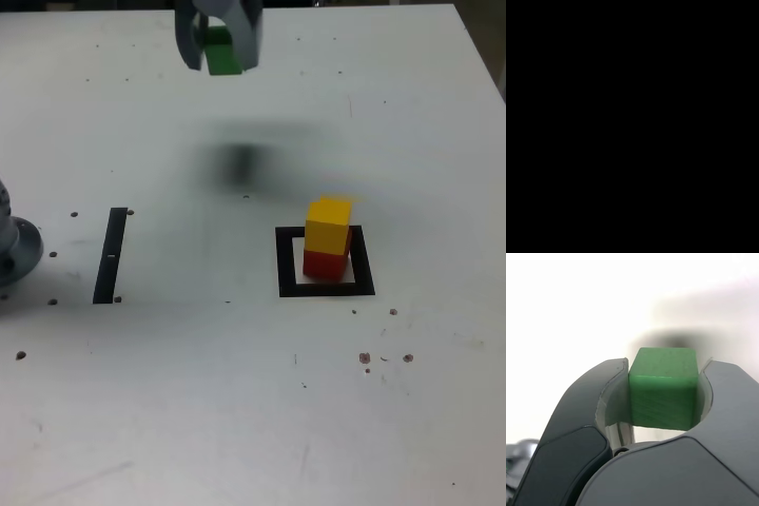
how far away is the green cube near [662, 389] from the camera in this shot
a: 11 cm
b: 17 cm
c: 7 cm
d: 26 cm
Answer: a
The spot at pixel [636, 488] and the spot at pixel [526, 332]: how much farther off is the second one?
a: 22 cm
b: 48 cm
c: 104 cm
d: 228 cm
Answer: a
how about the spot at pixel [725, 271], is it farther than 30 cm from the camera
a: Yes
b: No
Answer: b
Is the spot at pixel [727, 465] more in the foreground than the spot at pixel [688, 283]?
a: Yes
b: No
Answer: a
I want to know how far the spot at pixel [656, 293] is from the camera.
a: 38 cm
b: 23 cm
Answer: b
i need the depth for the spot at pixel [702, 294]
a: 23 cm
b: 37 cm
Answer: a
